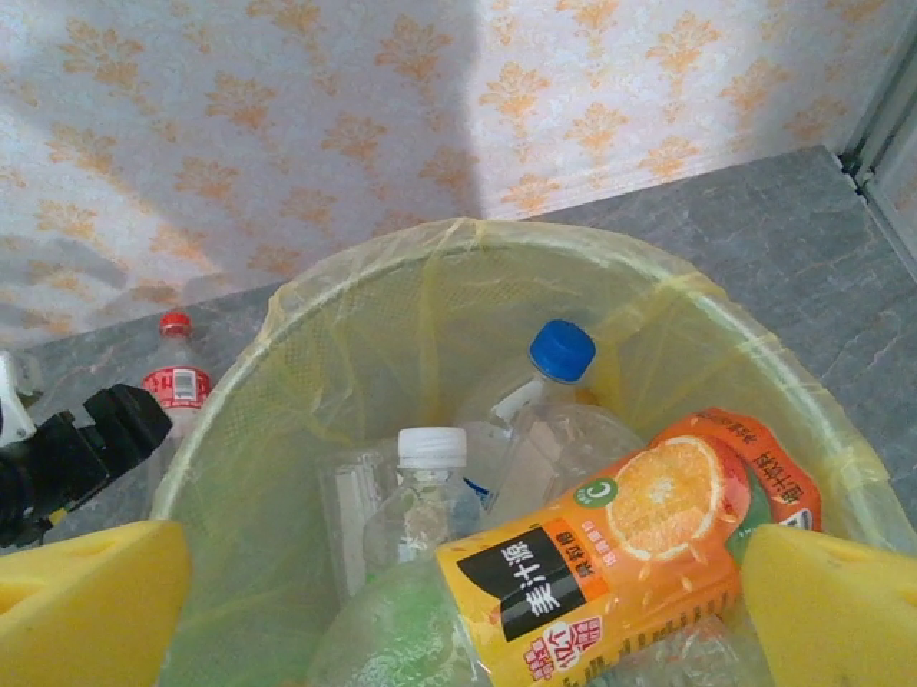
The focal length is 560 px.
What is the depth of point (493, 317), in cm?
29.2
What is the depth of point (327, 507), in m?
0.31
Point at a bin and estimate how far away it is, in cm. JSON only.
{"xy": [370, 347], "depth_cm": 28.6}
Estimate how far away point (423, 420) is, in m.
0.35
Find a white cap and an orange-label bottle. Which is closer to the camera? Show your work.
White cap: pixel (424, 447), depth ≈ 26.0 cm
Orange-label bottle: pixel (565, 590), depth ≈ 17.1 cm
Comparison: 17.1 < 26.0
Closer: orange-label bottle
